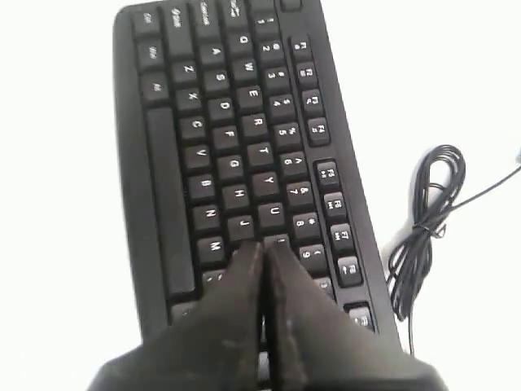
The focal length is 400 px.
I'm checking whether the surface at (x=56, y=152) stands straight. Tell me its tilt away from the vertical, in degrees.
90
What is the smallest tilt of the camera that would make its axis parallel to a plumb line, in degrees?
10
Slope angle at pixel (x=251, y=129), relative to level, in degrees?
2
